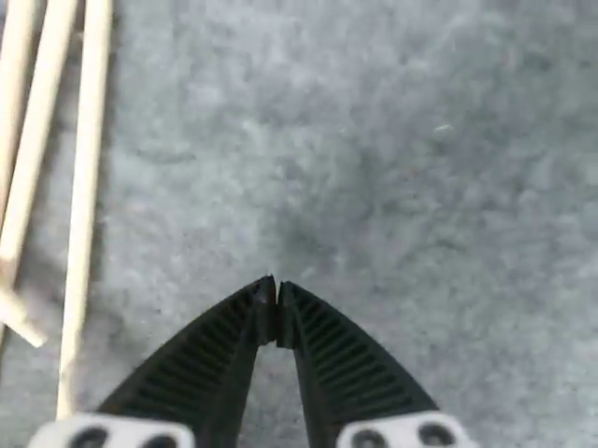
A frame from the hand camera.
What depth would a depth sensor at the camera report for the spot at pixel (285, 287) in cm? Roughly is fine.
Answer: 12 cm
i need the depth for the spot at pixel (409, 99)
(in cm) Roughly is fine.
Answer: 12 cm
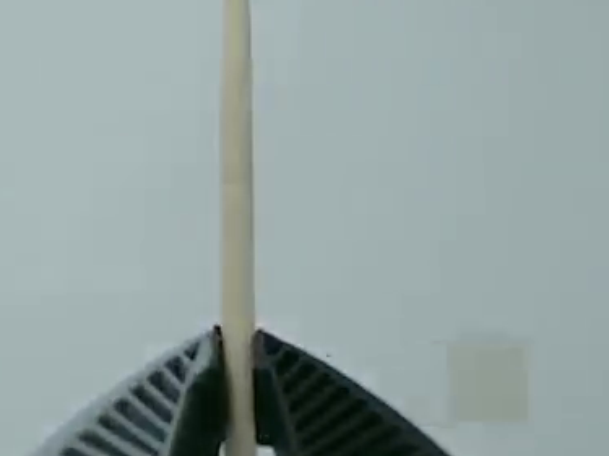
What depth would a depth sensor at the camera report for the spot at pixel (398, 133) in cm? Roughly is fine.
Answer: 52 cm
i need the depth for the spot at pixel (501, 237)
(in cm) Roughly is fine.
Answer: 52 cm
